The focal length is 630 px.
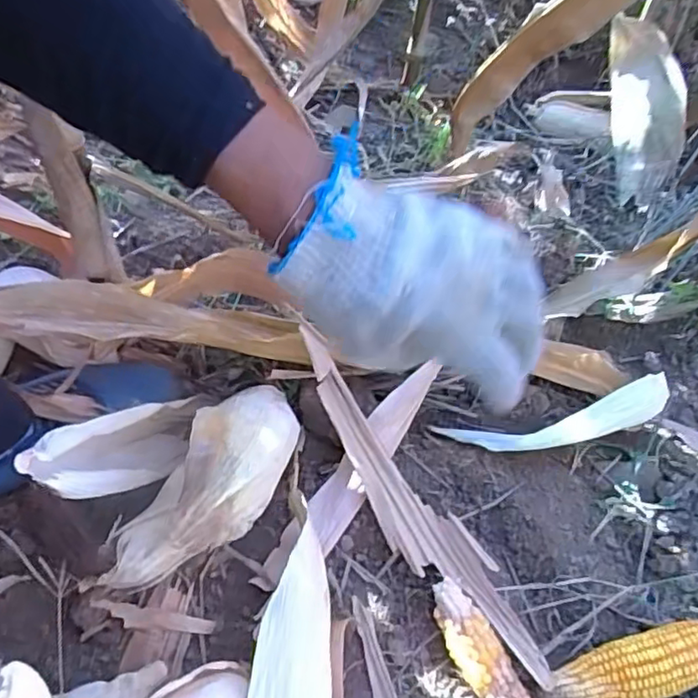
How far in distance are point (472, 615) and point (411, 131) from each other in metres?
0.74

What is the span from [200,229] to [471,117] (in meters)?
0.32

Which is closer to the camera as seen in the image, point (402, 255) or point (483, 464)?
point (402, 255)

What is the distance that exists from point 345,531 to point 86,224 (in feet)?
1.03

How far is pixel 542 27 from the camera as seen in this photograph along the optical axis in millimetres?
549

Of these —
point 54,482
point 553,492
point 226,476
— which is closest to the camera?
point 54,482

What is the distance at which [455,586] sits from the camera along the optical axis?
466mm

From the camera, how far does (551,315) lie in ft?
2.26

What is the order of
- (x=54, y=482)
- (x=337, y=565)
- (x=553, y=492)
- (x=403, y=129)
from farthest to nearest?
(x=403, y=129), (x=553, y=492), (x=337, y=565), (x=54, y=482)

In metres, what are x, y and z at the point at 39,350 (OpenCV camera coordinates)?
(-0.270, 0.001, 0.549)

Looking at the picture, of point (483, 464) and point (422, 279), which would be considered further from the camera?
point (483, 464)

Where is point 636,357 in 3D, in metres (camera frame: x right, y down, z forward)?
(0.334, 0.010, 0.725)

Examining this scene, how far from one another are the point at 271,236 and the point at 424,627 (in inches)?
12.82

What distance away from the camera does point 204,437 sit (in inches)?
17.51

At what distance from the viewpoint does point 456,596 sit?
1.512 feet

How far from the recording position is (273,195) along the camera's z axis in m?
0.29

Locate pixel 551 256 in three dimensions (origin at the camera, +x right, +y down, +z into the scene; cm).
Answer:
(24.6, -11.3, 76.0)

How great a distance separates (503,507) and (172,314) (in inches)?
13.05

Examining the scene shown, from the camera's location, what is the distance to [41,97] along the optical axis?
276 mm

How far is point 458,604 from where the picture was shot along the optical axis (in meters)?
0.45

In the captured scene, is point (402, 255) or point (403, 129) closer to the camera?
point (402, 255)

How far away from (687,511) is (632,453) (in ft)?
0.22

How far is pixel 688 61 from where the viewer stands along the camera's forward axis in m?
1.05
